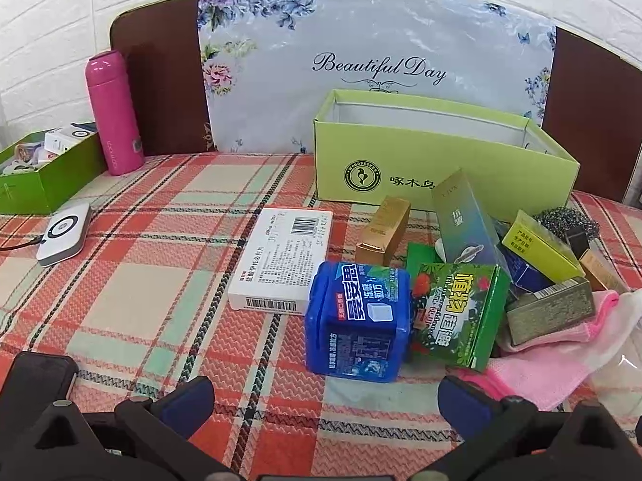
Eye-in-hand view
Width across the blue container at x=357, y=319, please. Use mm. 56 mm.
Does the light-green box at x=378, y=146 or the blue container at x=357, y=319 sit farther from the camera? The light-green box.
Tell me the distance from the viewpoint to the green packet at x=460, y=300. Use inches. 7.6 in.
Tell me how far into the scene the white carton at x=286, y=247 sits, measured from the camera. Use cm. 28.1 cm.
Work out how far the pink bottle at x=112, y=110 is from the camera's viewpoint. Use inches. 15.4 in.
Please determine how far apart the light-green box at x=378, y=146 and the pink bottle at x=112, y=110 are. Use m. 0.387 m.
